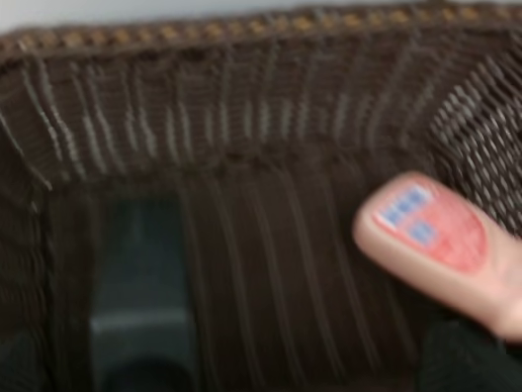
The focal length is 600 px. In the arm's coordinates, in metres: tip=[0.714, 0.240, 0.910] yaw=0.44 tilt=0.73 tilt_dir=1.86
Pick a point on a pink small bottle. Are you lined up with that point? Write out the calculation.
Pink small bottle: at (424, 233)
Where the gripper would land, going straight down: (186, 367)
Error right in the picture: about 0.120 m
Error up in the picture: about 0.065 m
Picture right, in the arm's axes = (cos(yaw), sin(yaw)) = (cos(0.44), sin(0.44)) = (0.905, 0.426)
Picture up, in the arm's axes = (-sin(yaw), cos(yaw)) = (-0.426, 0.905)
Move = error right * picture right + error up * picture up = 0.120 * (0.905, 0.426) + 0.065 * (-0.426, 0.905) = (0.081, 0.110) m
New position = tip + move = (0.714, 0.240) + (0.081, 0.110) = (0.795, 0.350) m
Length of the move = sqrt(0.081^2 + 0.110^2) = 0.137 m
Lined up (within 0.02 m)? 0.137 >= 0.02, so no
